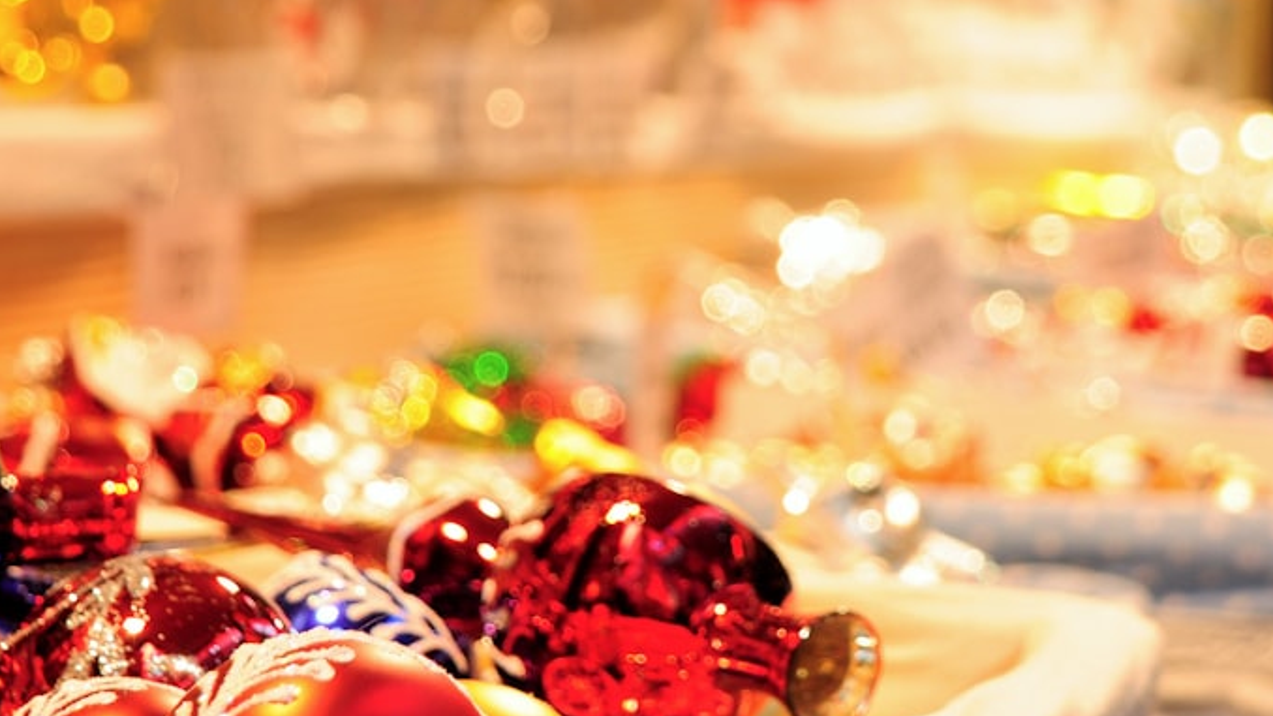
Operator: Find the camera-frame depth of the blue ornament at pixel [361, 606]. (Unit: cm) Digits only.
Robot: 73.9
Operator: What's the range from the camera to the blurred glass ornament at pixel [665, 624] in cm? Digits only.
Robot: 74.5
